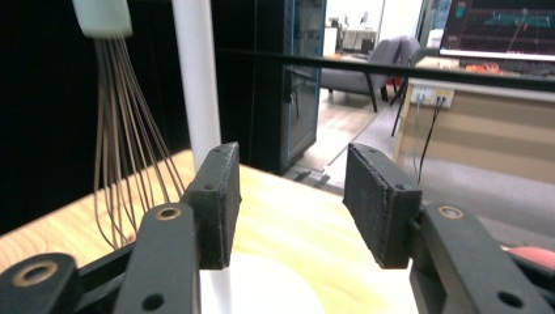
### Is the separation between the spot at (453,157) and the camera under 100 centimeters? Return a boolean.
False

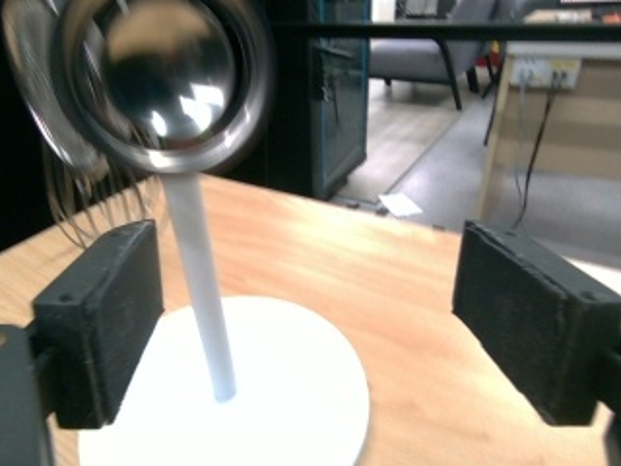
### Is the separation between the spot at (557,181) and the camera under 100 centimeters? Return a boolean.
False

